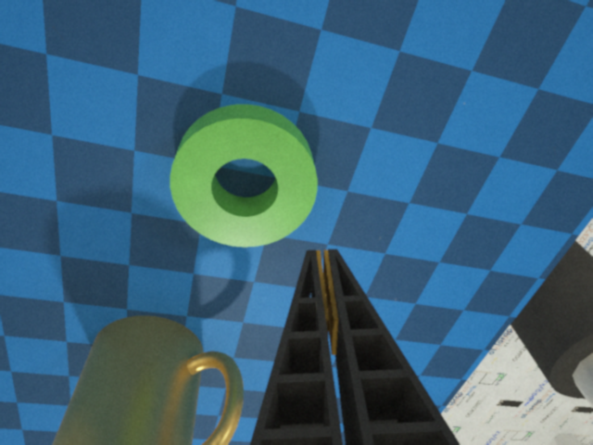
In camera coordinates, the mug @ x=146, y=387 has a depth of 22.5 cm.
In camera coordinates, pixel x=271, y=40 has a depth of 17.8 cm.
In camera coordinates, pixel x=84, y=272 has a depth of 24.1 cm.
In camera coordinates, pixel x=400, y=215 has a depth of 23.6 cm.
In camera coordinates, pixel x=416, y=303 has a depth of 27.9 cm.
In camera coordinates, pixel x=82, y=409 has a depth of 21.5 cm.
